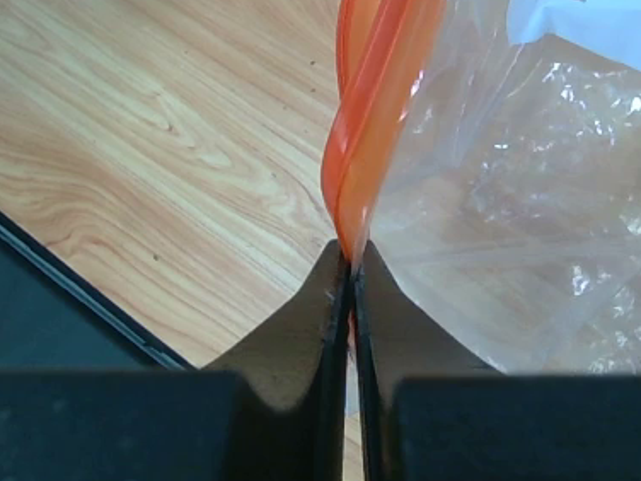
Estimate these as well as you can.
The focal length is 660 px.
Q1. The spot at pixel x=273, y=52 or the spot at pixel x=11, y=254, farther from camera? Answer in a sentence.
A1. The more distant is the spot at pixel x=11, y=254.

Q2. Estimate the distance between the camera and the spot at pixel x=186, y=357. Round it. Answer in a sentence.
A2. It's roughly 29 centimetres from the lens.

Q3. What's the camera's distance to the spot at pixel x=237, y=96? Round it. Tell me briefly.
A3. About 29 centimetres from the camera.

Q4. For this image, determine the depth of the spot at pixel x=628, y=295. Round it. Tell me briefly.
A4. Approximately 24 centimetres.

Q5. What's the range from the camera to the spot at pixel x=486, y=101? Round it. Tell me briefly.
A5. 27 centimetres from the camera.

